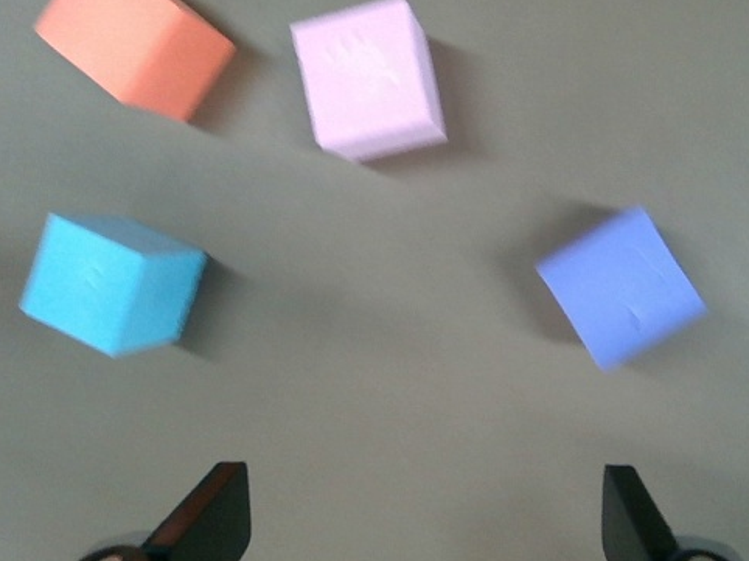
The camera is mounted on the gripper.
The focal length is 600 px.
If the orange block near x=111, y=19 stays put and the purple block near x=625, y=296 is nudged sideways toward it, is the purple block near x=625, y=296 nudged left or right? left
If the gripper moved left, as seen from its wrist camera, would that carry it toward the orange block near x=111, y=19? yes
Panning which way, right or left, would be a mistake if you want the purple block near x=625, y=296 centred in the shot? left
